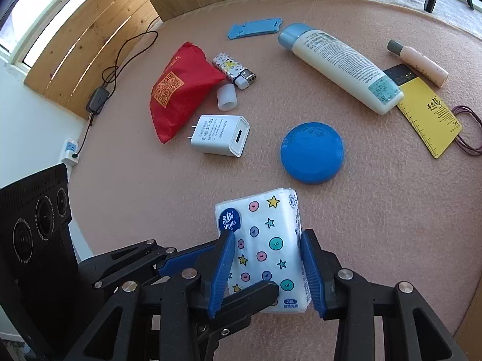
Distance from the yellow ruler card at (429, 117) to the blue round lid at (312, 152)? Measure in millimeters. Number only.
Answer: 115
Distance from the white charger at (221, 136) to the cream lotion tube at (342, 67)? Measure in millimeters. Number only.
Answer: 122
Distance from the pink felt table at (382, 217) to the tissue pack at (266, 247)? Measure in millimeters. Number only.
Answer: 89
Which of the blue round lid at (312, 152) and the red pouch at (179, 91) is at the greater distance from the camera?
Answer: red pouch
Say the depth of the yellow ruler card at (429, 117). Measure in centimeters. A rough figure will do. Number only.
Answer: 13
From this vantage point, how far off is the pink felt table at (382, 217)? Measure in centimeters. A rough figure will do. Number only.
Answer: 13
